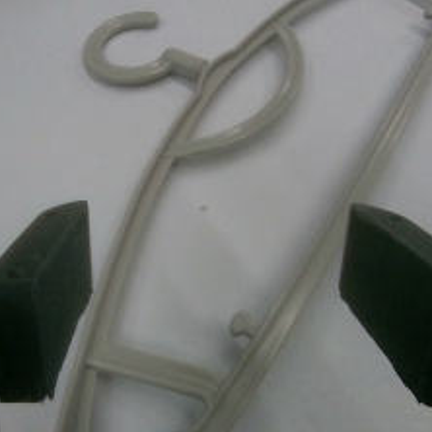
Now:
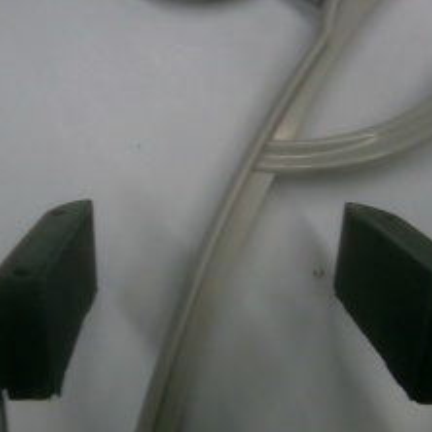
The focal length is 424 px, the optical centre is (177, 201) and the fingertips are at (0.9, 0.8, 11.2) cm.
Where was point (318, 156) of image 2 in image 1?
[202, 145]
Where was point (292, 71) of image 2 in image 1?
[184, 112]
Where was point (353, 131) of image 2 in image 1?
[223, 130]
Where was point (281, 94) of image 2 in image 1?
[177, 121]
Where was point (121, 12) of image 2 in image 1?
[91, 93]
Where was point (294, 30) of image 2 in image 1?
[185, 95]
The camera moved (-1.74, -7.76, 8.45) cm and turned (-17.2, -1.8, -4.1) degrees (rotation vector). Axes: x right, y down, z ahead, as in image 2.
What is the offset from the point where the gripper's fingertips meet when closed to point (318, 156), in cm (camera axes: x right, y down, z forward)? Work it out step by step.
Match in image 1: (202, 145)
Lens distortion: small
Corrected for the turn = (202, 145) rotated by (17.2, 1.8, 4.1) degrees = (228, 8)
Parallax in y = 8 - 156 = -148 px
Pixels from centre = 8 - 201 = -193 px
Depth = (focal length * move down - pixels from centre * move ahead) / parallax = (424 * (-7.76) - (-193) * 8.45) / (-148) = (-3290.24 - (-1630.85)) / (-148) = -1659.39 / (-148) = 11.2 cm
Right of the camera = (x - centre x) * depth / focal length = (318 - 177) * 11.2 / 424 = 3.7 cm
Down from the camera = (y - centre y) * depth / focal length = (156 - 201) * 11.2 / 424 = -1.2 cm
Offset = (right, down, depth) - fingertips = (3.7, -1.2, 11.2) - (0.9, 0.8, 11.2) = (2.8, -2.0, 0.0) cm
If I closed now, would that point be between the fingertips? no
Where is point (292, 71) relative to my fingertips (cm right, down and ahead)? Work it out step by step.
Match in image 1: (184, 112)
Lens distortion: small
Corrected for the turn = (184, 112) rotated by (17.2, 1.8, 4.1) degrees = (211, -33)
Parallax in y = -33 - 71 = -104 px
Pixels from centre = -33 - 201 = -234 px
Depth = (focal length * move down - pixels from centre * move ahead) / parallax = (424 * (-7.76) - (-234) * 8.45) / (-104) = (-3290.24 - (-1977.3)) / (-104) = -1312.94 / (-104) = 12.6 cm
Right of the camera = (x - centre x) * depth / focal length = (292 - 177) * 12.6 / 424 = 3.4 cm
Down from the camera = (y - centre y) * depth / focal length = (71 - 201) * 12.6 / 424 = -3.9 cm
Offset = (right, down, depth) - fingertips = (3.4, -3.9, 12.6) - (0.9, 0.8, 11.2) = (2.5, -4.7, 1.4) cm
If I closed now, would that point be between the fingertips? no
